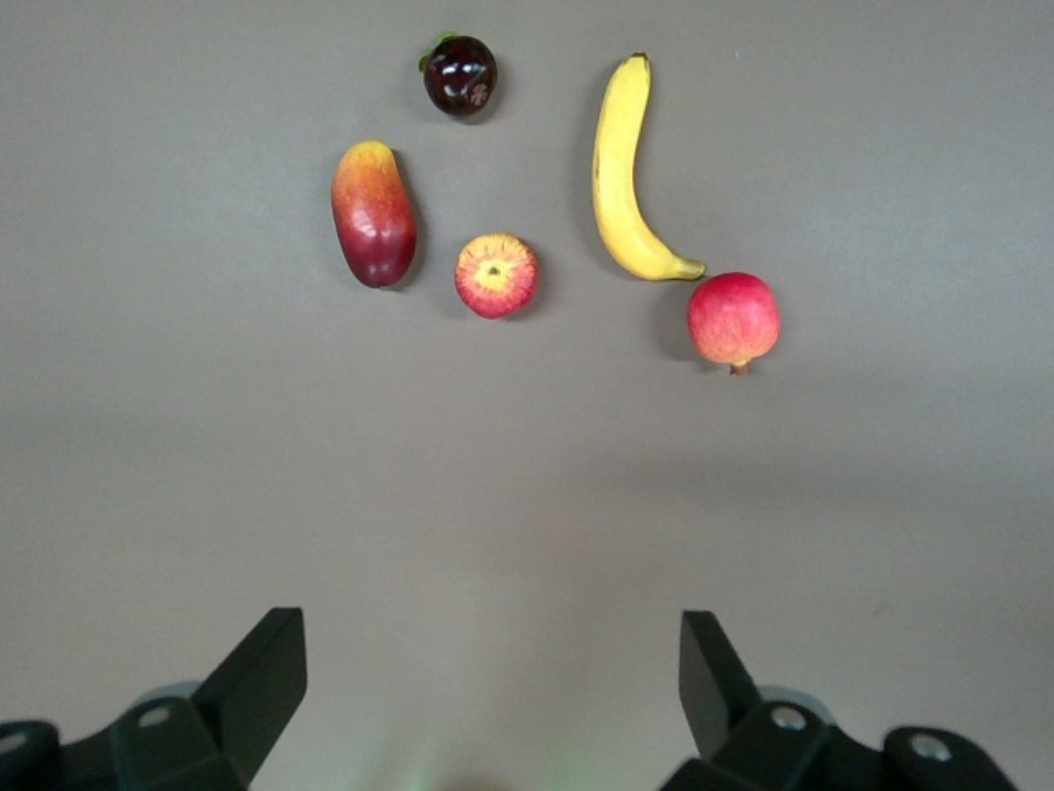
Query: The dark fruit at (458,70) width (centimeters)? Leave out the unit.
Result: 5.8
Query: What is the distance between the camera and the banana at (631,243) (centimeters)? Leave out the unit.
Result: 54.1
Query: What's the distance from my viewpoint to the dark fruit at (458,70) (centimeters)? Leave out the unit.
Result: 50.9
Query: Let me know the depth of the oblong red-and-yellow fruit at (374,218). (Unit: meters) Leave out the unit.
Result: 0.527
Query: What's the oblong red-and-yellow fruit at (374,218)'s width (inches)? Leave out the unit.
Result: 2.5
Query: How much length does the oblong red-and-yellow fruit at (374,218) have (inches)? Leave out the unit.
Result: 4.5
